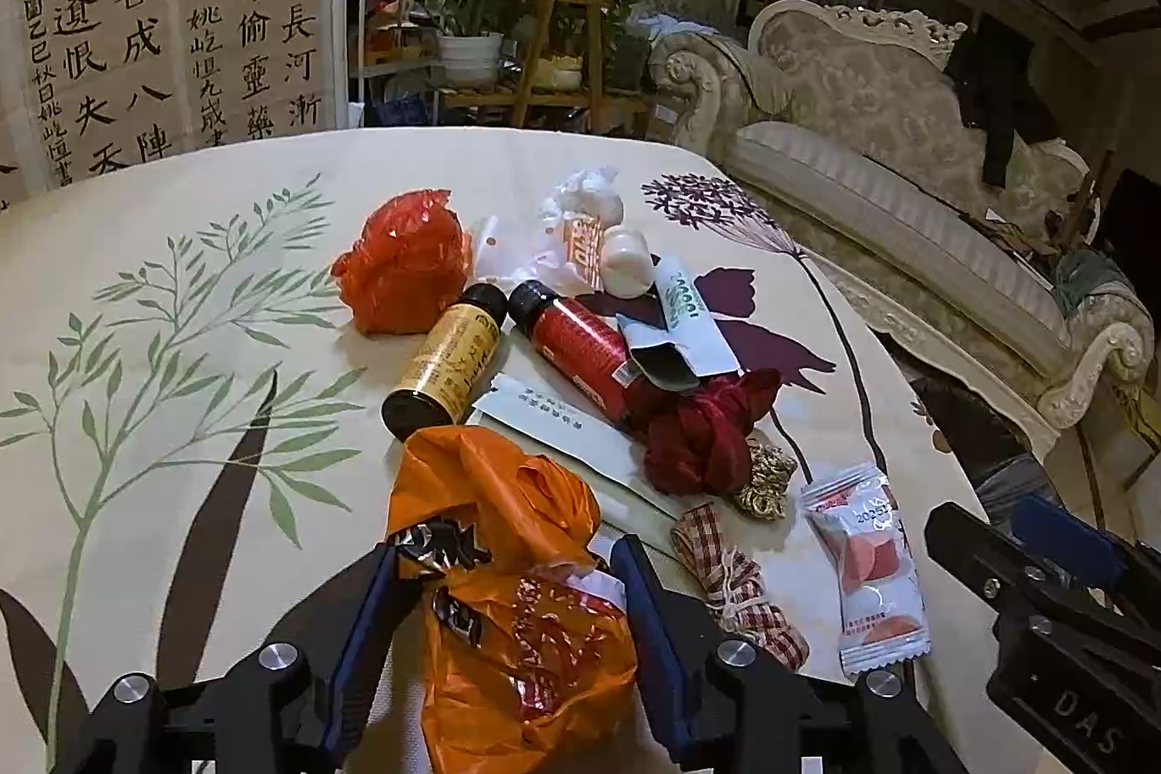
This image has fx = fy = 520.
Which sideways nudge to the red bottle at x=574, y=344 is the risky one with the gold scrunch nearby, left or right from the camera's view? right
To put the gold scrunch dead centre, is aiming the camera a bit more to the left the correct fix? no
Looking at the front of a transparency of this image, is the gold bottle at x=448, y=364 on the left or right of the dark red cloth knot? left
